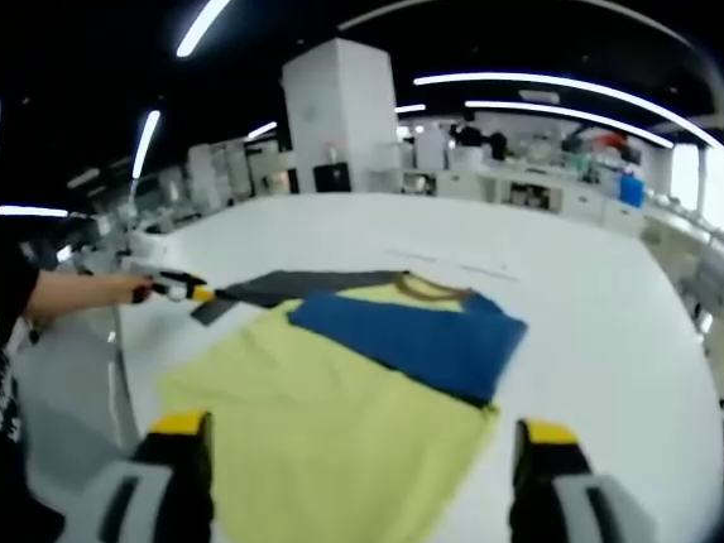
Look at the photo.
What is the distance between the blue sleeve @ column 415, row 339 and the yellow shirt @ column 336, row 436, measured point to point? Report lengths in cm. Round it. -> About 15 centimeters, straight-line.
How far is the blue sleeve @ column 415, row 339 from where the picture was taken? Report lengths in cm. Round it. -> It's roughly 31 centimeters from the lens.
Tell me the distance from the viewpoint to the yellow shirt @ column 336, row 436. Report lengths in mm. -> Roughly 205 millimeters from the viewpoint.
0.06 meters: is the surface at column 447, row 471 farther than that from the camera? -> yes
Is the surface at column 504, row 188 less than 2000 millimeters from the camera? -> no
